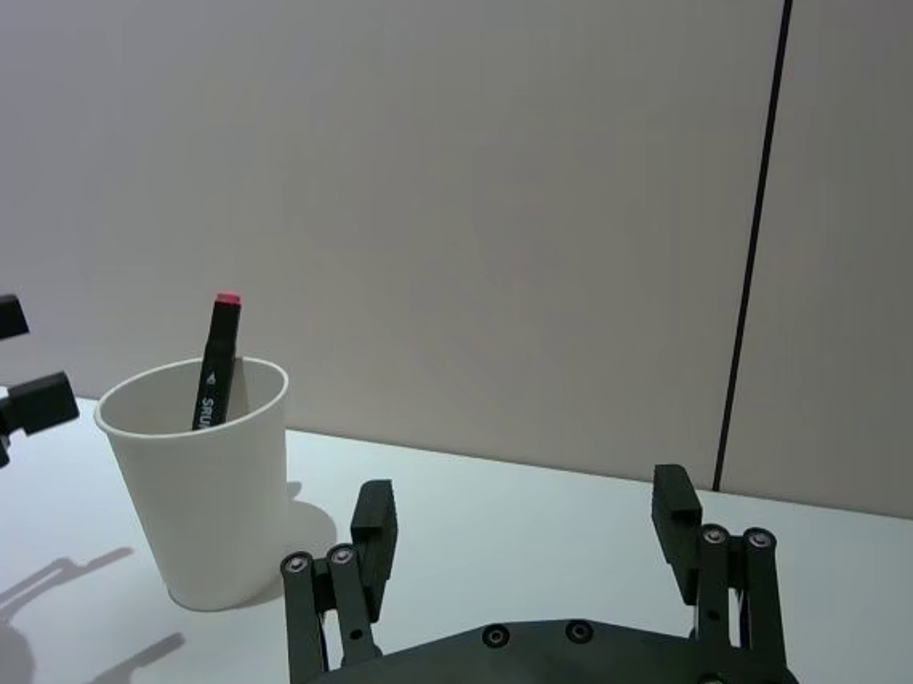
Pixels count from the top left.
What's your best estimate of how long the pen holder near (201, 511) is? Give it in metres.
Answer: 0.132
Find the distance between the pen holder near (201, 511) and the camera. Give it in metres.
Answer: 0.302
